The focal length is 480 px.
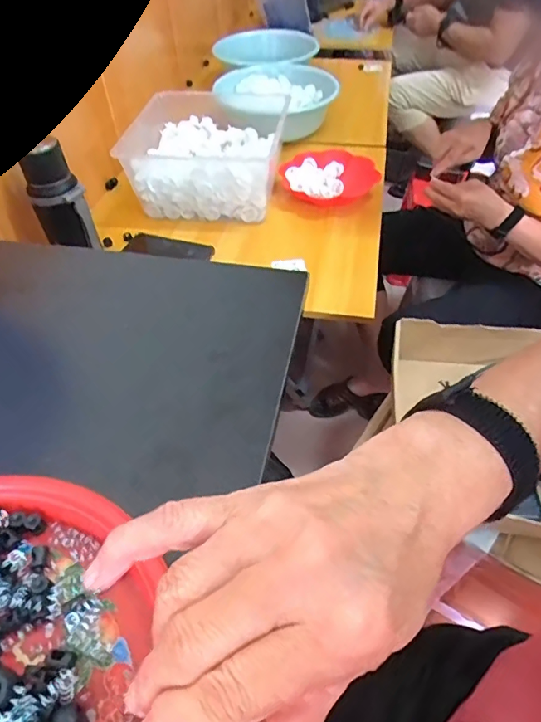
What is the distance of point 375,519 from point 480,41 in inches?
76.48

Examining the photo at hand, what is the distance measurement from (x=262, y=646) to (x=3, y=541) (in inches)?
8.62

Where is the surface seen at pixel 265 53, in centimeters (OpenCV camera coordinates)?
(-1.4, -91.3, 142.2)

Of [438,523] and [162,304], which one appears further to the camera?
[162,304]

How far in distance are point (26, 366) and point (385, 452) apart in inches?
15.59

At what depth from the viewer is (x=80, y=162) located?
101.4cm

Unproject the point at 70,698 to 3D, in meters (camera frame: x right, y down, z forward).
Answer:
(-0.101, 0.171, 0.242)

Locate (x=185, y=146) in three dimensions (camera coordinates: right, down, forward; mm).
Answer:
(-187, -472, 1053)

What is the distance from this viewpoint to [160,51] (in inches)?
49.43

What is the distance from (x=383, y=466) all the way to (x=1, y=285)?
0.43 meters

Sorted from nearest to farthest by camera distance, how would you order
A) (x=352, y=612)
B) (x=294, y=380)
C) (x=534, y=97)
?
(x=352, y=612), (x=534, y=97), (x=294, y=380)

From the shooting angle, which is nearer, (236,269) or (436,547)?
(436,547)

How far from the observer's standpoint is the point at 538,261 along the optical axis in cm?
85.7

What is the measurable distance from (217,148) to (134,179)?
9.22 inches

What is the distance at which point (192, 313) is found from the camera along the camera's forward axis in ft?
1.51

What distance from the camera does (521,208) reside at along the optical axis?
854 millimetres

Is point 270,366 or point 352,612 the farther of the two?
point 270,366

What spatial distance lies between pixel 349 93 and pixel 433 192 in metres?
0.93

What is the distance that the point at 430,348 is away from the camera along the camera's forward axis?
2.335 ft

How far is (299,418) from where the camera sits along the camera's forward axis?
3.949ft

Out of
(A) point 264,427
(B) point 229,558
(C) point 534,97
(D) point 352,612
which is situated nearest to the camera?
(D) point 352,612

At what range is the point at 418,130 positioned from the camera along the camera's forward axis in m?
1.77

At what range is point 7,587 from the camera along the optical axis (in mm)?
269
